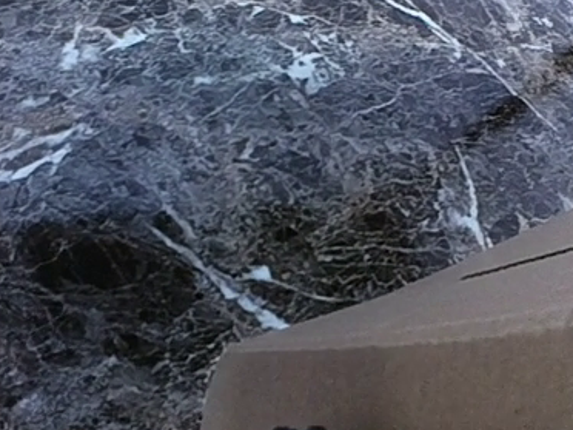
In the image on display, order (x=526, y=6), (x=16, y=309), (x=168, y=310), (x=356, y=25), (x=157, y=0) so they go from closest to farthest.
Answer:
(x=16, y=309) → (x=168, y=310) → (x=157, y=0) → (x=356, y=25) → (x=526, y=6)

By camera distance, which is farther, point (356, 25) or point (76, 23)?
point (356, 25)

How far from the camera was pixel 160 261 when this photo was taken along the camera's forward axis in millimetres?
199

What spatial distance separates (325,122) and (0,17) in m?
0.166

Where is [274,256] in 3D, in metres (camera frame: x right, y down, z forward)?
(-0.005, 0.017, 0.218)

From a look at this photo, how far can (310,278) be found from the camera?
0.220 metres

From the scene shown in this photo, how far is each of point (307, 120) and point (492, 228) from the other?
0.380ft

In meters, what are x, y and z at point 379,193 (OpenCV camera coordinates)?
(0.045, -0.010, 0.250)

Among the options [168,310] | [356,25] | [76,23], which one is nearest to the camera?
[168,310]

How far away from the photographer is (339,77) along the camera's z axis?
27.0 centimetres

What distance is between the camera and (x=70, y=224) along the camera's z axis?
0.190 meters

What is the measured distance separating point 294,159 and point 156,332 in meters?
0.100

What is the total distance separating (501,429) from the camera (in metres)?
0.064

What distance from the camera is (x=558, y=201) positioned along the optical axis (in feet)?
0.995

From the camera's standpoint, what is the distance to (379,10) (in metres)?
0.306

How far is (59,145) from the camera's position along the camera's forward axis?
0.654 ft

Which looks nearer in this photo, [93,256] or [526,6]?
[93,256]

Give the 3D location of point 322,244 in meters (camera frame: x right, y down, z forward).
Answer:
(0.016, 0.013, 0.229)

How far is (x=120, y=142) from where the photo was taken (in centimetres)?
21.0

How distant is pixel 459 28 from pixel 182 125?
0.214 m

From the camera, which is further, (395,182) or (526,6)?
(526,6)

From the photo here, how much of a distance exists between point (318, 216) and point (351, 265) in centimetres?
2.6
